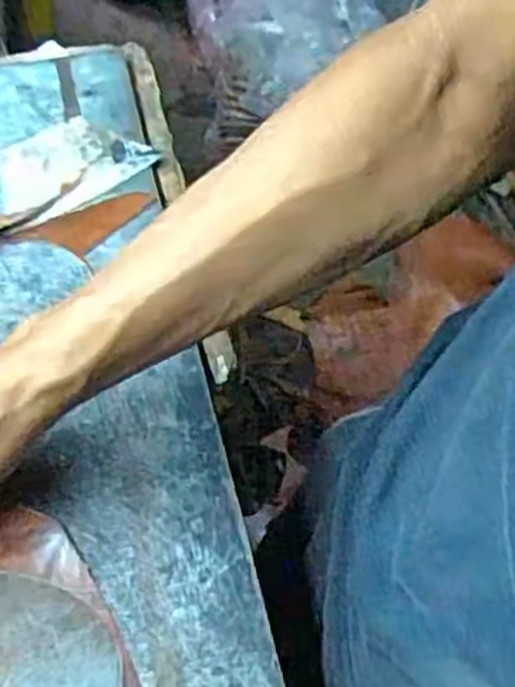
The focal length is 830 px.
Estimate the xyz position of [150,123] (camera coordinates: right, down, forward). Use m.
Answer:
(-0.080, -0.163, 0.611)

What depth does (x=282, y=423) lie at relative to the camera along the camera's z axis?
1371 mm

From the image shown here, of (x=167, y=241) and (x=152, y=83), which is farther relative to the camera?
(x=152, y=83)

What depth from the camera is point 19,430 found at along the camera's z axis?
0.369 m

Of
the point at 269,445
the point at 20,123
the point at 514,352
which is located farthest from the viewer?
the point at 269,445

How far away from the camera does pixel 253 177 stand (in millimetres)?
368

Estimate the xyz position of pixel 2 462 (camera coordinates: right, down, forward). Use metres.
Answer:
(-0.118, 0.055, 0.370)

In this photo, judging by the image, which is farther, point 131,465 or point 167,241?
point 131,465

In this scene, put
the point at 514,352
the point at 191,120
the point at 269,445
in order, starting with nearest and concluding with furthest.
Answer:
1. the point at 514,352
2. the point at 269,445
3. the point at 191,120

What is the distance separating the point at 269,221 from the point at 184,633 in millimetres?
204

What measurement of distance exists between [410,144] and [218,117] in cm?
155.2

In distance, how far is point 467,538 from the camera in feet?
0.989

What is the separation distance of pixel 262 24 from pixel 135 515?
4.962ft

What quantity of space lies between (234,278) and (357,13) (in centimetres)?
153.7

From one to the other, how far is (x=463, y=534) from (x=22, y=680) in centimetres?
21.8

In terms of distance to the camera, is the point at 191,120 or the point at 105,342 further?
the point at 191,120

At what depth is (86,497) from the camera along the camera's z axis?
0.436 meters

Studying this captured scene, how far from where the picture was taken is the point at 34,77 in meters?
0.605

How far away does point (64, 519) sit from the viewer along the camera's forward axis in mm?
428

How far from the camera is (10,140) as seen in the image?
571 mm

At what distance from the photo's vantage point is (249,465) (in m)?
1.356

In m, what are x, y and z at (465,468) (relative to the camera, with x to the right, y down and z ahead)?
(0.077, 0.047, 0.314)

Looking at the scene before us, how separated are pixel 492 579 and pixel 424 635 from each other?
0.159 ft
